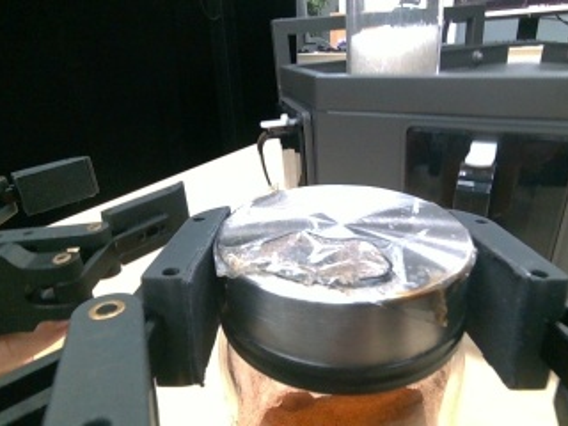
The distance between the camera and the shiny metal lid at [343, 240] comes out to 3.3 inches.
The camera depth at point [190, 293] is 2.9 inches.
Point [400, 375] has a depth from the camera of 2.8 inches.
Measured from the camera, point [403, 236] is 3.4 inches away.
